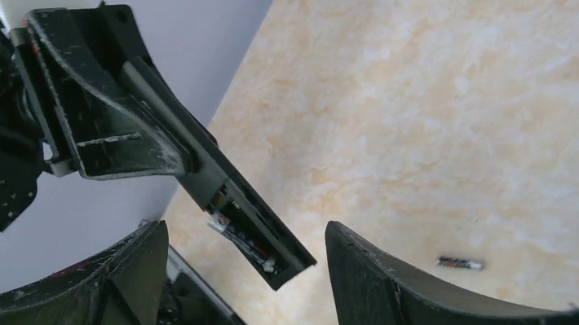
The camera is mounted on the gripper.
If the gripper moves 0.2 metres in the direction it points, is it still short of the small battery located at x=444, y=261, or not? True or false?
false
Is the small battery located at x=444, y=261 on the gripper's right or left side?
right
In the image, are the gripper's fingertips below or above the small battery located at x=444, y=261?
above
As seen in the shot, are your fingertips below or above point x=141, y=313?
above
